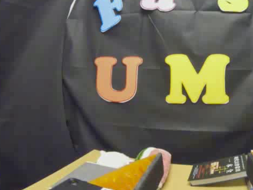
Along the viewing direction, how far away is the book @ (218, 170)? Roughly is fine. 591 millimetres
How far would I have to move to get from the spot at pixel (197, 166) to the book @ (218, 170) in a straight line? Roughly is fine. 131 millimetres
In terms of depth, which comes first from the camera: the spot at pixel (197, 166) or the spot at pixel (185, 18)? the spot at pixel (197, 166)
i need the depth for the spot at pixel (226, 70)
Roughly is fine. 794 millimetres
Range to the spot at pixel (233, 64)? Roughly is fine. 774 millimetres
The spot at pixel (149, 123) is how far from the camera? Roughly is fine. 1028 millimetres
